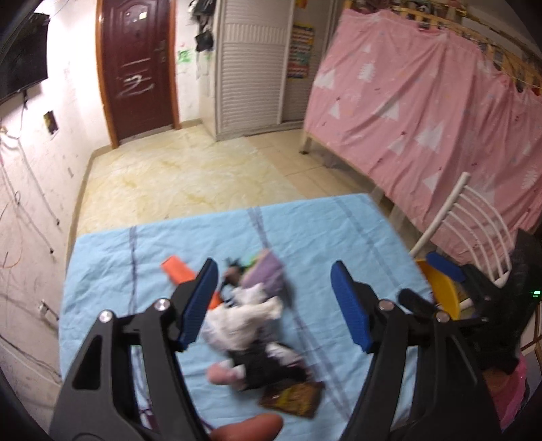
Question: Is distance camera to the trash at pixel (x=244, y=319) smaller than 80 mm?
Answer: No.

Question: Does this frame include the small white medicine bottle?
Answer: No.

